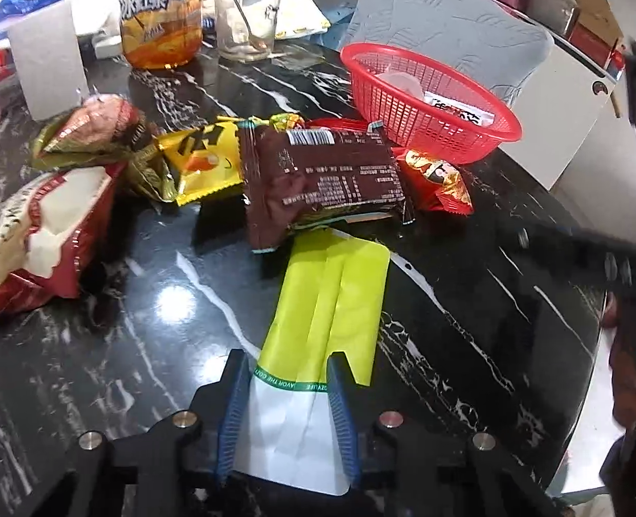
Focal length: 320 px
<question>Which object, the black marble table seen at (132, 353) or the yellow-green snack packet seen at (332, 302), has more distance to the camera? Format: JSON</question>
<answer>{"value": "yellow-green snack packet"}</answer>
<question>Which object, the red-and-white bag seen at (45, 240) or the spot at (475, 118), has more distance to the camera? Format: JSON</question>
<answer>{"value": "spot at (475, 118)"}</answer>
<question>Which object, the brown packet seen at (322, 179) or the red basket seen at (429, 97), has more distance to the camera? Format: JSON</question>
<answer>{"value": "red basket"}</answer>
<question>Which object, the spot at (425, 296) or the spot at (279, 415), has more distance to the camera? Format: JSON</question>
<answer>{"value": "spot at (425, 296)"}</answer>
